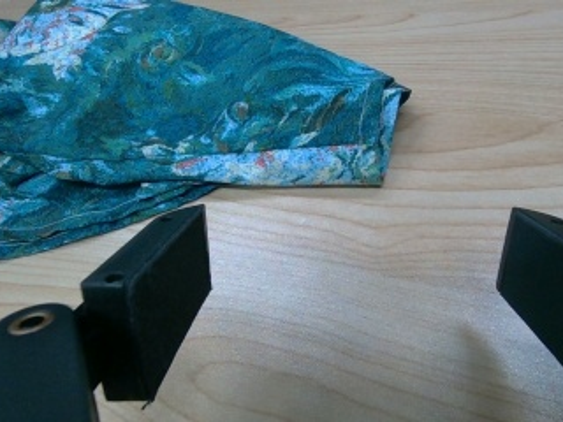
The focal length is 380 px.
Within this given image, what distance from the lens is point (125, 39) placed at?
20.8 centimetres

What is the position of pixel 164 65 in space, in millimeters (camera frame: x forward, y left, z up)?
(201, 59, 74)

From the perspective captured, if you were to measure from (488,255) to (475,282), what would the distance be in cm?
1.1

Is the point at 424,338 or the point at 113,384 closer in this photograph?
the point at 113,384

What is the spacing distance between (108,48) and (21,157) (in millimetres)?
69

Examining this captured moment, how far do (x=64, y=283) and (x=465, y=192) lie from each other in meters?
0.157

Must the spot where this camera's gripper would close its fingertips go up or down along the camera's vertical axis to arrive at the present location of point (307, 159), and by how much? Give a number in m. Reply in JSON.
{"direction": "up", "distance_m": 0.027}

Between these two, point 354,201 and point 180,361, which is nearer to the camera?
point 180,361

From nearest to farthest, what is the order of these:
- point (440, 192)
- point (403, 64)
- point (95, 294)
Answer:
point (95, 294) < point (440, 192) < point (403, 64)

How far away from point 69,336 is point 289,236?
91 millimetres

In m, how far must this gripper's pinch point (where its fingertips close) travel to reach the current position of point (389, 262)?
0.026

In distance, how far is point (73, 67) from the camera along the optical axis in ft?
0.666

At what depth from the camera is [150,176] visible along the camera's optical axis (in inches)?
6.71

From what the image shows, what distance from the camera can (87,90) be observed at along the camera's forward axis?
0.198 m

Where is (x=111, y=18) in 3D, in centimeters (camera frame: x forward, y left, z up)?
(22.0, 9.4, 10.7)

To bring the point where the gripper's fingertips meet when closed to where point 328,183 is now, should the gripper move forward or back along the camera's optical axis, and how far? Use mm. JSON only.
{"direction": "forward", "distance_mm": 42}

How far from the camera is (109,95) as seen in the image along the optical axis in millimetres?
196

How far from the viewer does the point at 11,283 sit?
160 mm

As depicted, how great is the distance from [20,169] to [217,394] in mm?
156

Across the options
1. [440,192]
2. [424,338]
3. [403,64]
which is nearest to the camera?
[424,338]

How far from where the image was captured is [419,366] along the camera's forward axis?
0.344 ft

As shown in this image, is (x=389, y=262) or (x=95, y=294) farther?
(x=389, y=262)

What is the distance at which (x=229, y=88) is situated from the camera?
179 mm

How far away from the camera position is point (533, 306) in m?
0.079

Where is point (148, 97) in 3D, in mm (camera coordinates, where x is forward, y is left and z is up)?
(194, 65, 56)

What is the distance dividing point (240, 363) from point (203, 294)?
3.4cm

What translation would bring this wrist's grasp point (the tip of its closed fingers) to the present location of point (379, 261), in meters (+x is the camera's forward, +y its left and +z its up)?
(0.018, -0.014, -0.011)
